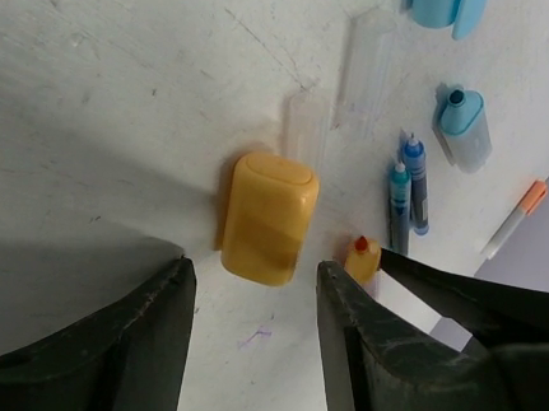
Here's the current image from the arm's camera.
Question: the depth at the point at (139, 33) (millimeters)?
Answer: It's 93mm away.

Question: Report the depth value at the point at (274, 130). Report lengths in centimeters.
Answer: I'd say 14.4cm.

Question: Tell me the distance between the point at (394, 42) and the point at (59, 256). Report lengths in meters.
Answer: Close to 0.121m.

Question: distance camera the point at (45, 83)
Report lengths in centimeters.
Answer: The camera is 8.5cm from the point at (45, 83).

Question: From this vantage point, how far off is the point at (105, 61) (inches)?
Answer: 3.6in, roughly.

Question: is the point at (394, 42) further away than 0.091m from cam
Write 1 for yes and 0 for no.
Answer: 1

